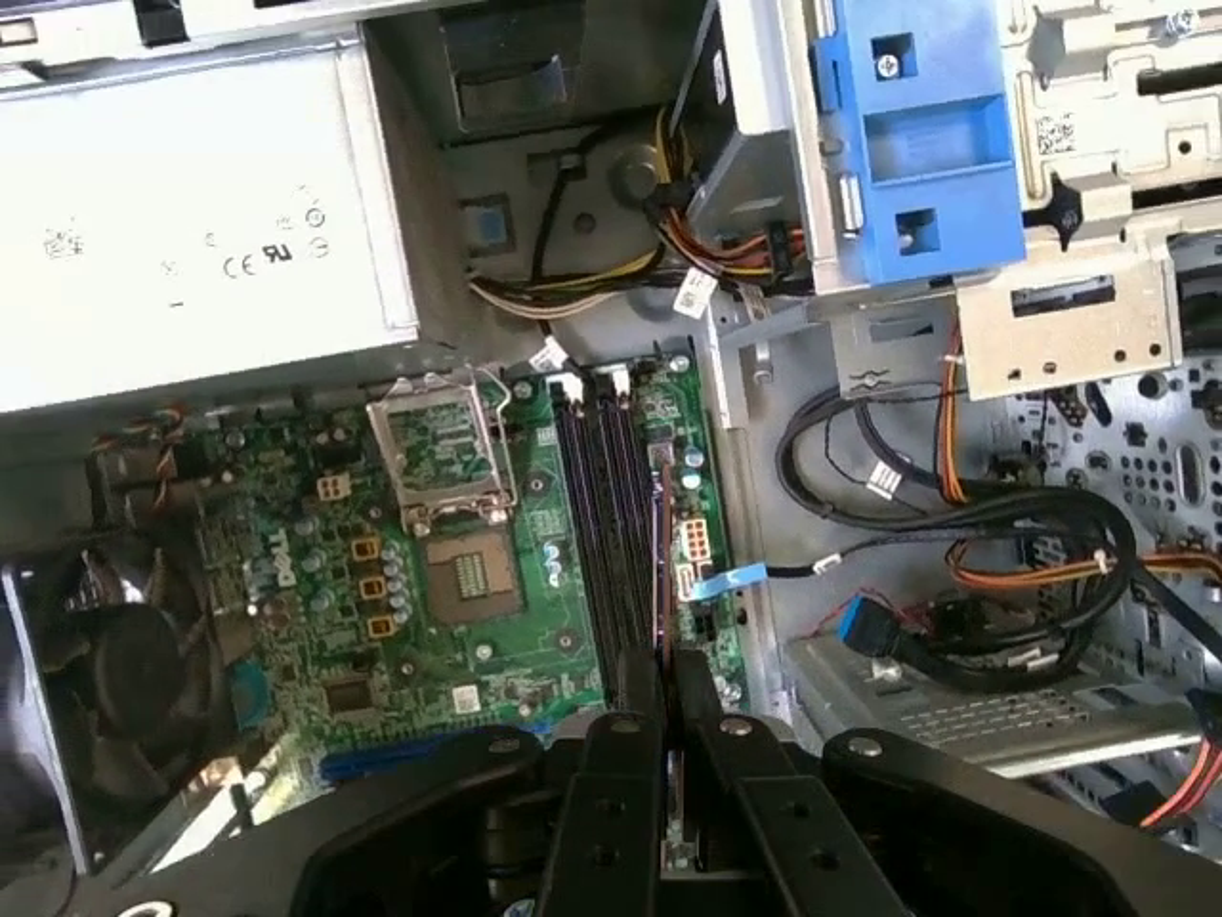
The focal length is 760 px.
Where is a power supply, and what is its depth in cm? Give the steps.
Position in the image: (193, 213)
Edge pixels: (156, 65), (210, 374)
Size in pixels = sqrt((210 - 156)^2 + (374 - 65)^2) = 314 px
True size: about 7.9 cm
Distance from the camera = focal length * true size / size in pixels = 760 * 7.9 / 314 = 19.1 cm
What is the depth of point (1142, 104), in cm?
19.9
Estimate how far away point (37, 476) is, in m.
0.25
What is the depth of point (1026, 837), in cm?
8.5
